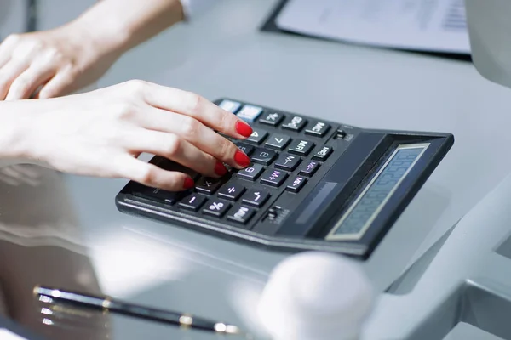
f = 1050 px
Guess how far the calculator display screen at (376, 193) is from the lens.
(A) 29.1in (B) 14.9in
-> A
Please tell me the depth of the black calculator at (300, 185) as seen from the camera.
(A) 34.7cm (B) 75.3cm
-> B
